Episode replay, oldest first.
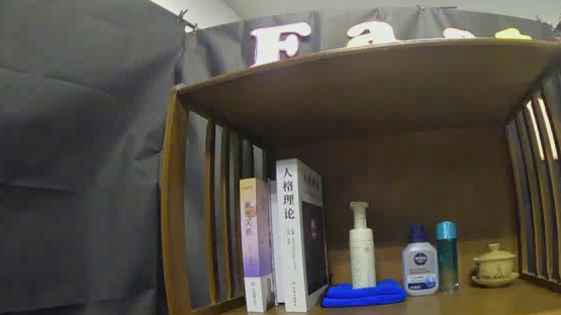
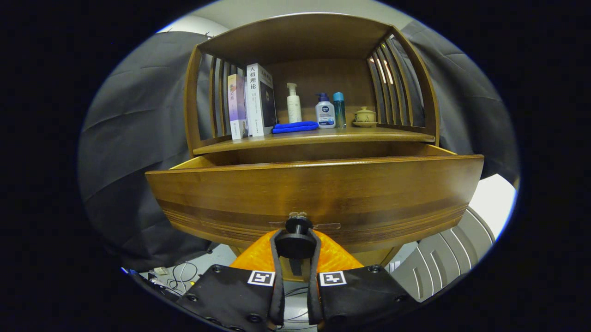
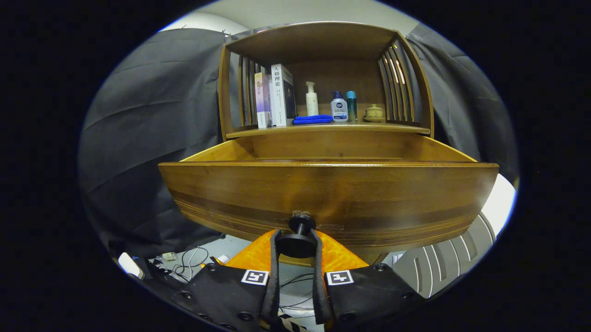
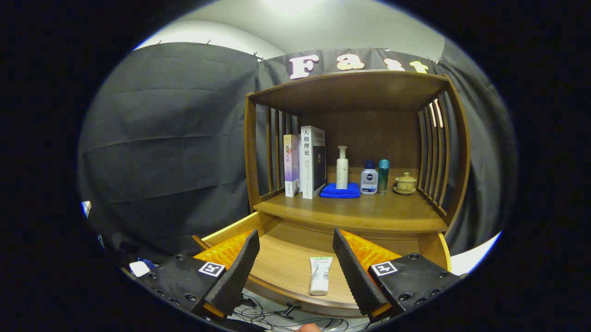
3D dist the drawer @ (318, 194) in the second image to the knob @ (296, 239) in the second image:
5.0 centimeters
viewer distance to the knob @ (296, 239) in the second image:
11.0 centimeters
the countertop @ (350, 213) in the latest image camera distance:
36.0 centimeters
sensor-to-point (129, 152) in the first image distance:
92.7 centimeters
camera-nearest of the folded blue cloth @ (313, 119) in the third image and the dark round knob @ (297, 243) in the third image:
the dark round knob
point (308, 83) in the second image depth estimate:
50.6 centimeters
